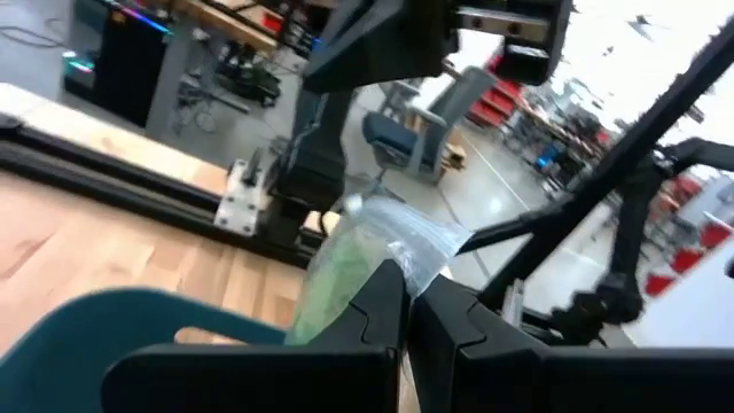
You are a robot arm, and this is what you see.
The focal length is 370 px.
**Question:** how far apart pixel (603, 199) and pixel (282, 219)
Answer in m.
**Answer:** 0.45 m

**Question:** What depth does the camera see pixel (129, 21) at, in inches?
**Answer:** 75 in

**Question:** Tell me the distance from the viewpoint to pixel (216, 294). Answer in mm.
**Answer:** 419 mm

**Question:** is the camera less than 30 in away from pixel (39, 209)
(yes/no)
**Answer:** yes

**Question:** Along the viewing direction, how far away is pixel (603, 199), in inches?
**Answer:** 20 in

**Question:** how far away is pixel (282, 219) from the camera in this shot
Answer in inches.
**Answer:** 19 in

